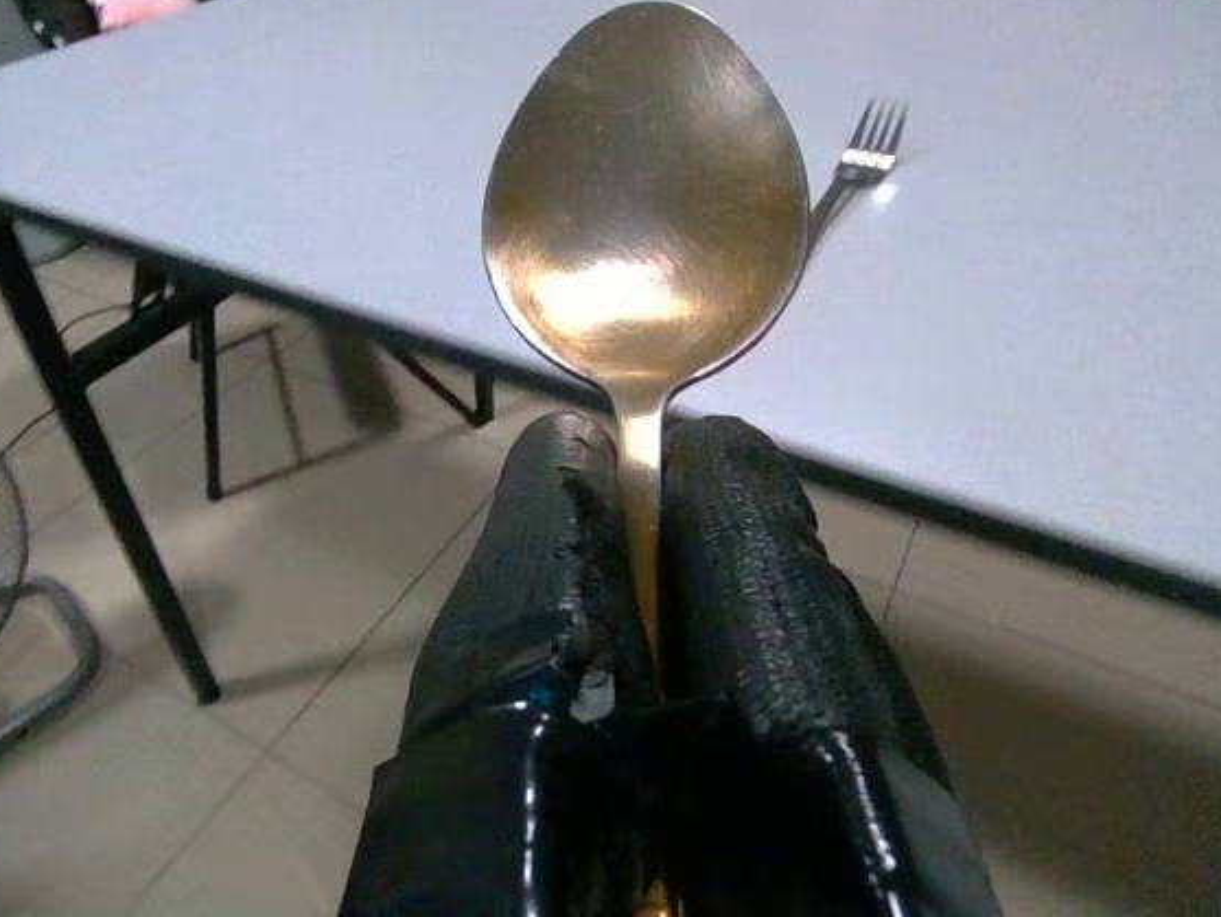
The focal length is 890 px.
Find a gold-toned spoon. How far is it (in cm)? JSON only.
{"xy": [646, 217], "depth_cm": 11.5}
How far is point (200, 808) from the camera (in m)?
0.818
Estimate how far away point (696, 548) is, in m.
0.072
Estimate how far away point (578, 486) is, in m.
0.077
